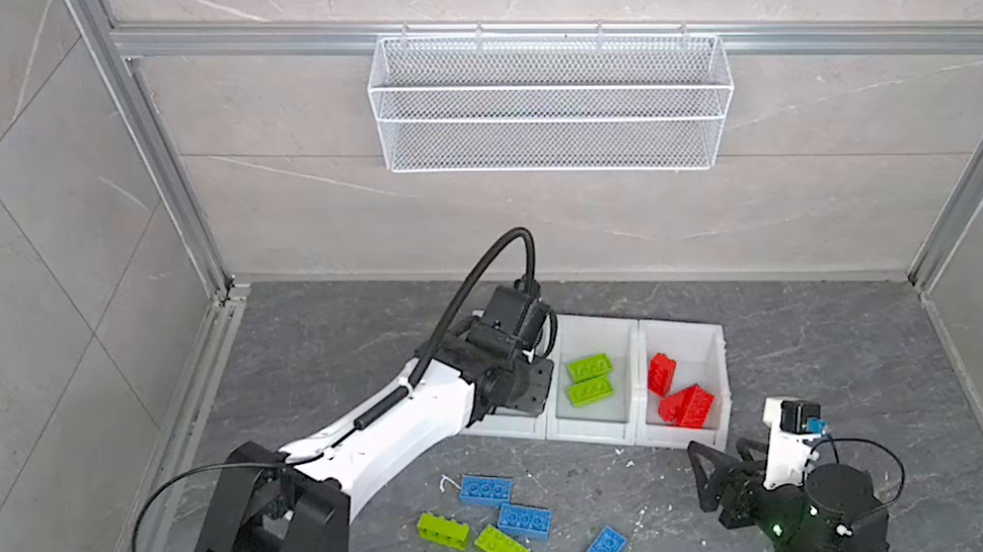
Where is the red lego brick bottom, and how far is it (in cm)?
(694, 403), 102.1 cm
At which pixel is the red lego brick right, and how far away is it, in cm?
(662, 368), 104.5 cm
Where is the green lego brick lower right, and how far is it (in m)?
(595, 367), 1.101 m
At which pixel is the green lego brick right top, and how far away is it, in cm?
(589, 391), 107.8 cm
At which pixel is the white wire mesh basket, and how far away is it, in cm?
(625, 111), 89.9 cm
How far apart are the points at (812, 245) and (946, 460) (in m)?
0.40
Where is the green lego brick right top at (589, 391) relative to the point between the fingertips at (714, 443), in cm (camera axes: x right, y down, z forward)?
-12.7, -4.4, 23.4
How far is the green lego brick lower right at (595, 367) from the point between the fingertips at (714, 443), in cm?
29.3
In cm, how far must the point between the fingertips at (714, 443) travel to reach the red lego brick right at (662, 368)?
21.8
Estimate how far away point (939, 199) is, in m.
1.16
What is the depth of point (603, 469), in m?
1.01
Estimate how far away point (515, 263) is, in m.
1.25
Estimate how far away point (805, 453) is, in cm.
73.2
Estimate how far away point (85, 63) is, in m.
0.92
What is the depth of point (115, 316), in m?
0.98
